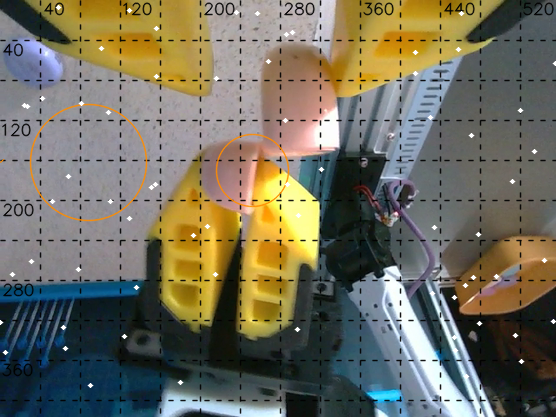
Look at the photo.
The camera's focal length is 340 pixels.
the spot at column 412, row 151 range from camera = 19.2 inches.
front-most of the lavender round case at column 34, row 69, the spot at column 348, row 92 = The spot at column 348, row 92.
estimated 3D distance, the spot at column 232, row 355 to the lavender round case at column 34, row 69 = 14.1 inches.
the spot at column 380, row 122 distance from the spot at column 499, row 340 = 80.9 inches.
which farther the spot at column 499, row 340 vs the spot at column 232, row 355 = The spot at column 499, row 340.
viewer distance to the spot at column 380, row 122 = 17.5 inches.
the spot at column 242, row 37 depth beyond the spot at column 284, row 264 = 9.2 inches.
